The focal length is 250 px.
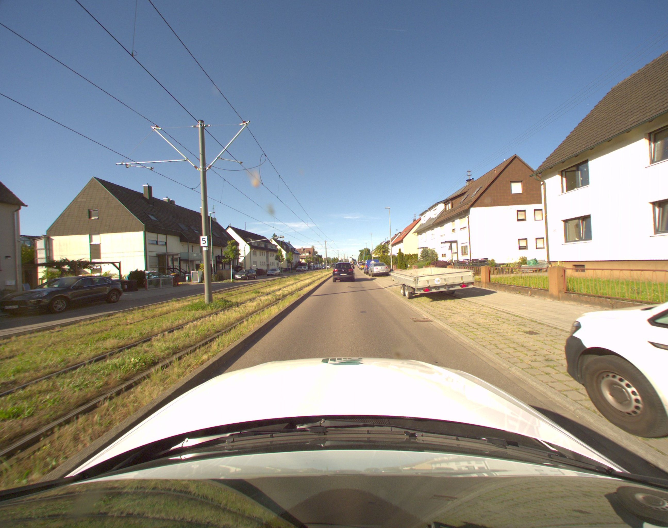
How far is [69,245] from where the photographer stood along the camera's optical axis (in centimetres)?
2860

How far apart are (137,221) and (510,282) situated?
116 ft

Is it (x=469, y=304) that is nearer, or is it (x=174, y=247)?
(x=469, y=304)

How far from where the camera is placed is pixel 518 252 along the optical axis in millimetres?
23607

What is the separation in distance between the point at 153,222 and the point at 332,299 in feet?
102

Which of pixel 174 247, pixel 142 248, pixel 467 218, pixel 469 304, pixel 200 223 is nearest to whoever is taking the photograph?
pixel 469 304

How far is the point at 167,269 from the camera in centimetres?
3021

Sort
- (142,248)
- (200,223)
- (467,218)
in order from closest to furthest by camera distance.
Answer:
(467,218), (142,248), (200,223)

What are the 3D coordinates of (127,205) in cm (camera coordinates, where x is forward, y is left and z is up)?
(2952, 2489, 669)

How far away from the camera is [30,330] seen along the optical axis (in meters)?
7.60

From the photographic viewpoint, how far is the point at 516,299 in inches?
315

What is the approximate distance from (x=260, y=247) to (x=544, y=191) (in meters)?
59.1

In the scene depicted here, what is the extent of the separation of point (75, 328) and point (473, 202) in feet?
89.6

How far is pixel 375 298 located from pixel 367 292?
7.72 ft

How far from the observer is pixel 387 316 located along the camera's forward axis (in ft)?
23.3

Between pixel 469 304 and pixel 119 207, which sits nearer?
pixel 469 304

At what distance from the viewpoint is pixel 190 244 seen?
121 feet

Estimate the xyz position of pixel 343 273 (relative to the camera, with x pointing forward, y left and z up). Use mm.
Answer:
(19858, -362, -863)

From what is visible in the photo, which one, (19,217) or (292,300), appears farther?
(19,217)

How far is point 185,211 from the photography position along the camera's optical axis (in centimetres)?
4338

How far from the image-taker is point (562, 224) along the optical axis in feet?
45.5

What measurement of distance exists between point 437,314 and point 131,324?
862 cm

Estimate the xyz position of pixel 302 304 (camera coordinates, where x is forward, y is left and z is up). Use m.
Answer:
(9.74, 1.43, -1.59)
